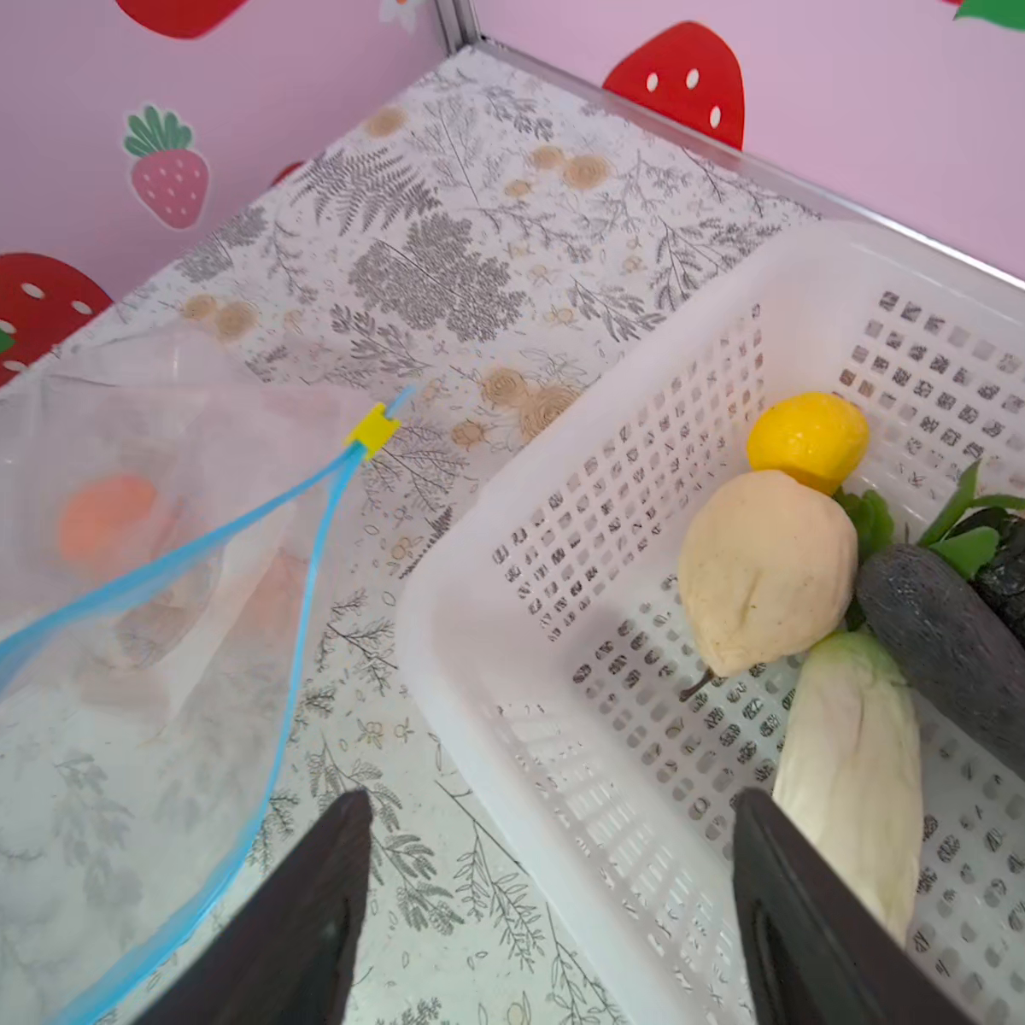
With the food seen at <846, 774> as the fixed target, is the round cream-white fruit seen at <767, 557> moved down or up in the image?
Down
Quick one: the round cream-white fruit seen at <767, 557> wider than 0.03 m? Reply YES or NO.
YES
